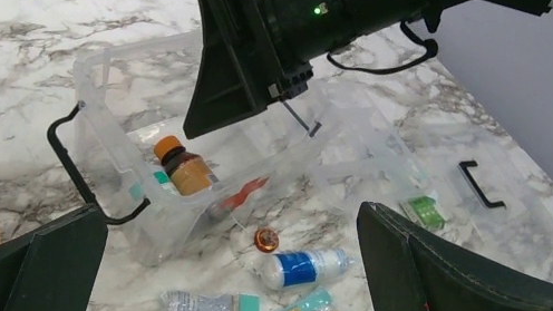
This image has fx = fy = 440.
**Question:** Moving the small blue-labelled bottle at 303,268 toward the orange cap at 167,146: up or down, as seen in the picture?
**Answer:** up

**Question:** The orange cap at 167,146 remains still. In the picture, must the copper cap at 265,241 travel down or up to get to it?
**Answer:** up

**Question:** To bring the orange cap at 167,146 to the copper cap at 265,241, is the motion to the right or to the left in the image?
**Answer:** right

